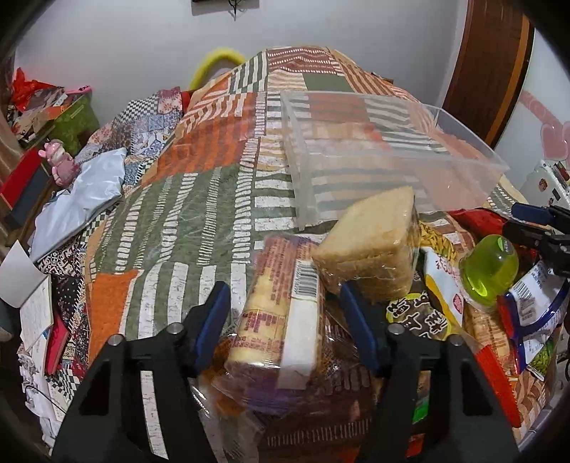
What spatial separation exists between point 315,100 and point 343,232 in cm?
20.4

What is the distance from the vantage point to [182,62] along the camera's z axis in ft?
3.243

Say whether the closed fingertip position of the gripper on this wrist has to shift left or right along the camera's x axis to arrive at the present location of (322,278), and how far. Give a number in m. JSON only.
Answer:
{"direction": "right", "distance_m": 0.021}

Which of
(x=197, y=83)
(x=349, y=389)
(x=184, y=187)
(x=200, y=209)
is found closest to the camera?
(x=349, y=389)

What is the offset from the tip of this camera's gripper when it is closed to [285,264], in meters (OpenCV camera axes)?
(0.000, -0.014, 0.003)

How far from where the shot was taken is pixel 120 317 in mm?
125

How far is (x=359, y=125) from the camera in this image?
0.303 m

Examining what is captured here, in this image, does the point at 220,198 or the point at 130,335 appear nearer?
the point at 130,335

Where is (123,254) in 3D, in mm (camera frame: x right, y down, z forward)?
(-164, 25, 176)

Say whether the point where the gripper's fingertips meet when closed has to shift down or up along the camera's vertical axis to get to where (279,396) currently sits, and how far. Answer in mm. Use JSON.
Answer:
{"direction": "down", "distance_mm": 45}

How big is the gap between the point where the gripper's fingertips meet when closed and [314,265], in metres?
0.022

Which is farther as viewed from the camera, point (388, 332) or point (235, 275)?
point (235, 275)

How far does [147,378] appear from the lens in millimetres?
102

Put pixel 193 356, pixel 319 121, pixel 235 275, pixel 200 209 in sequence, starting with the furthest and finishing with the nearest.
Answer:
1. pixel 319 121
2. pixel 200 209
3. pixel 235 275
4. pixel 193 356

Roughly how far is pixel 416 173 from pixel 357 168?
0.061 meters

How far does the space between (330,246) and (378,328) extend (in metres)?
0.056

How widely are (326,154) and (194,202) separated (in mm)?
139

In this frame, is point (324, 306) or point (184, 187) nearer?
point (324, 306)

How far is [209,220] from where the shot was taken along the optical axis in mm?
194

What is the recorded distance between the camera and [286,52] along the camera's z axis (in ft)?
1.587

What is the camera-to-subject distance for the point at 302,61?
1.500 feet

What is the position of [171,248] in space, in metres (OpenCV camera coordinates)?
(-0.099, 0.016, 0.171)

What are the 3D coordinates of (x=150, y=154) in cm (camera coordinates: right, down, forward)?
(-47.9, -27.0, 63.8)

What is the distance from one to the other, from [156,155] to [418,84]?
2.249m

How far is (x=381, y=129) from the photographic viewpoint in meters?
0.316

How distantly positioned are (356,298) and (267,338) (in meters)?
0.045

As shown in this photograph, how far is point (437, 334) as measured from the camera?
0.082 meters
